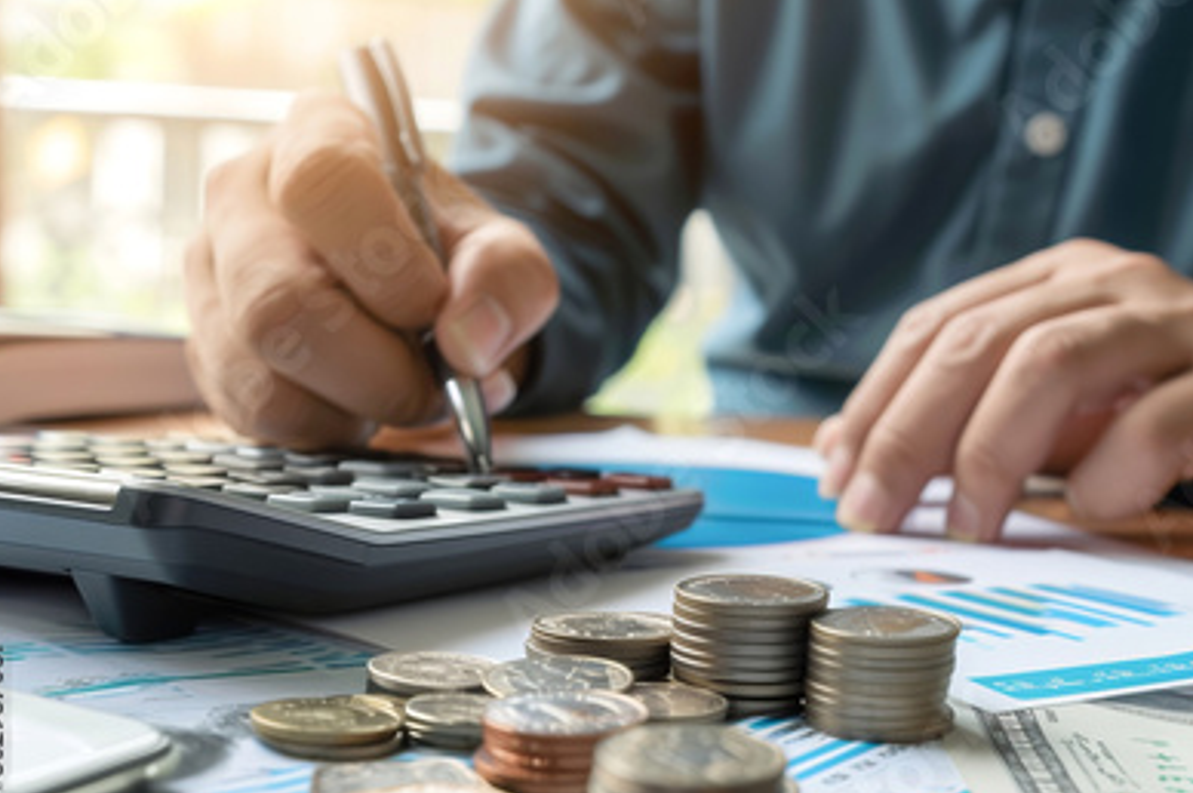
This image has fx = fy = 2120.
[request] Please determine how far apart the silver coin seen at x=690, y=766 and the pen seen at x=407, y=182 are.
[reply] 28.9 cm
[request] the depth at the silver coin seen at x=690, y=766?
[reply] 29.2 cm
